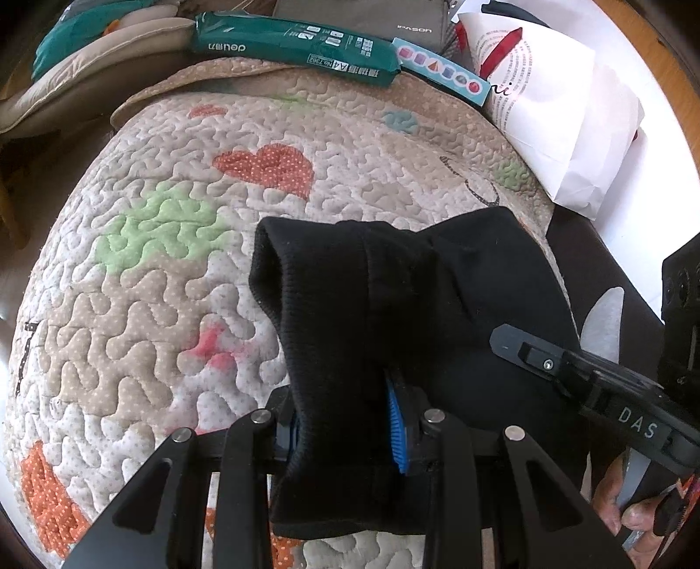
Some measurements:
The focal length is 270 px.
The surface at (292, 79) is more remote from the camera than the surface at (516, 404) by 18.4 cm.
The camera is separated from the surface at (295, 412) by 7.1 cm.
The distance between the lens and the surface at (242, 76) is 26.1 cm.
The vector from the surface at (516, 404) to the surface at (295, 412) has a length of 10.9 cm.
From the lens, the surface at (235, 158) is about 20.0 cm away.
The depth of the surface at (450, 460) is 5.6 cm.
